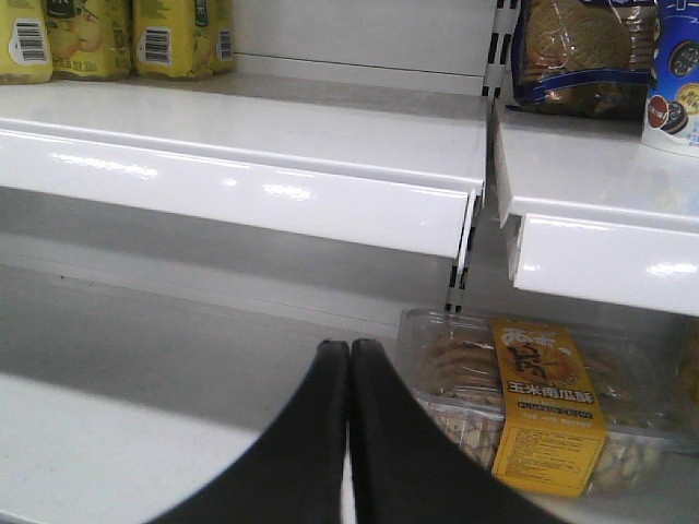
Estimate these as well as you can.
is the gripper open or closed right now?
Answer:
it looks closed
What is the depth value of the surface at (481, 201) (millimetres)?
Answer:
230 millimetres.
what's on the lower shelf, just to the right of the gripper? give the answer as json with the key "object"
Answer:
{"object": "clear plastic box of baked snacks with an orange label"}
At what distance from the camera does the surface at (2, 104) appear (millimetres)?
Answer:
317 millimetres.
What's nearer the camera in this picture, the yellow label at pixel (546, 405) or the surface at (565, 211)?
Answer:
The surface at (565, 211).
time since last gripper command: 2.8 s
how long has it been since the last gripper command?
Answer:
it's been 2.8 s since the last gripper command.
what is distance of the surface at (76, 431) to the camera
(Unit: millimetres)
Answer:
490 millimetres.
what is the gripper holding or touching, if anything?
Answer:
nothing that i can see
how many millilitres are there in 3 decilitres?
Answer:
there are 300 millilitres in 3 decilitres.
